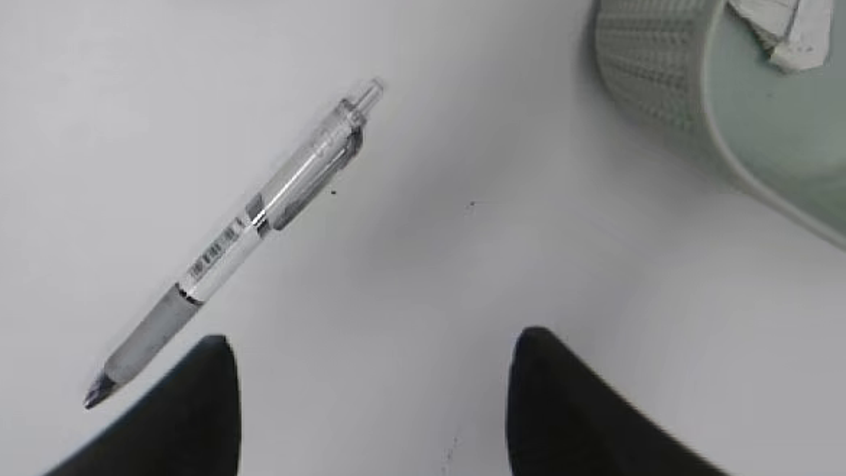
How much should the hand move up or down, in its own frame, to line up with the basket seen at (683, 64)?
up 4.2cm
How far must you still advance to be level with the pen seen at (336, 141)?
12.0cm
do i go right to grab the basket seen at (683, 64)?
yes
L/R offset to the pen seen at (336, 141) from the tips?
left 1.1cm
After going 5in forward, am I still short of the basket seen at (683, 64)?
no
